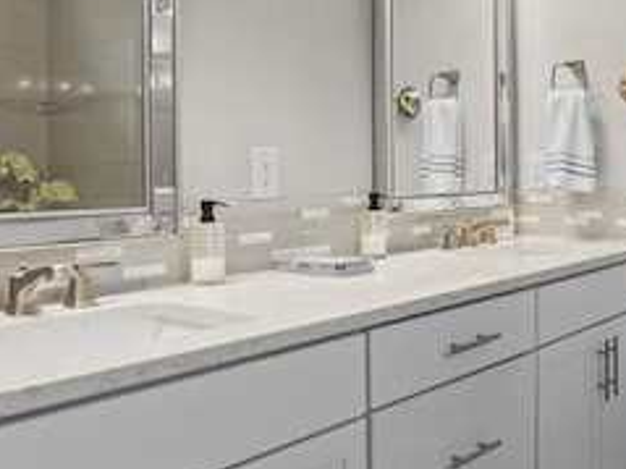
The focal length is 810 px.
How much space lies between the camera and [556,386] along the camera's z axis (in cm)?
195

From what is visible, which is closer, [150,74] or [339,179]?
[150,74]

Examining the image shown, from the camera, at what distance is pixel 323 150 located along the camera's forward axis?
220 centimetres

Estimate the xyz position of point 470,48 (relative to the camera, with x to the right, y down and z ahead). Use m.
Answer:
(0.52, -0.62, 2.59)

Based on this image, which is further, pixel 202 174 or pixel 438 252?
pixel 438 252

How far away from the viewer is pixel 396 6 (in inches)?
92.3

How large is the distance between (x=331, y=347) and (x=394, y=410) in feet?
0.69

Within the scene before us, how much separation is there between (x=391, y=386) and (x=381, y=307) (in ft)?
0.51

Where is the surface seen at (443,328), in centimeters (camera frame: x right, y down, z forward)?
(27, 19, 161)

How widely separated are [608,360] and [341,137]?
3.22 feet

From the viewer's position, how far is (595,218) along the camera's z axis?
2597 mm

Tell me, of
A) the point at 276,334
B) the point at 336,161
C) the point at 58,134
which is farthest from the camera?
the point at 336,161

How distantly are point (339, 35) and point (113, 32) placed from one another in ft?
2.21

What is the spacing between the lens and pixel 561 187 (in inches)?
101

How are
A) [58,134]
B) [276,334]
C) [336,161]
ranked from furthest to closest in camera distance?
[336,161] → [58,134] → [276,334]

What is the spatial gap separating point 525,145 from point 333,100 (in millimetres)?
874

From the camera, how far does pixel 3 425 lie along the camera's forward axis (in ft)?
3.41

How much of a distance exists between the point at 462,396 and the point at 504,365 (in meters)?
0.17

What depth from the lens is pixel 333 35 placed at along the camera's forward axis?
7.25ft

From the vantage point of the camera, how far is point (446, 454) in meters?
1.63

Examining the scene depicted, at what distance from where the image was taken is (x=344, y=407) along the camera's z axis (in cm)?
141

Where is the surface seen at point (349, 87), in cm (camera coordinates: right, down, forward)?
(11, -41, 226)

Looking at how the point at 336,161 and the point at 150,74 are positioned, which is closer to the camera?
the point at 150,74
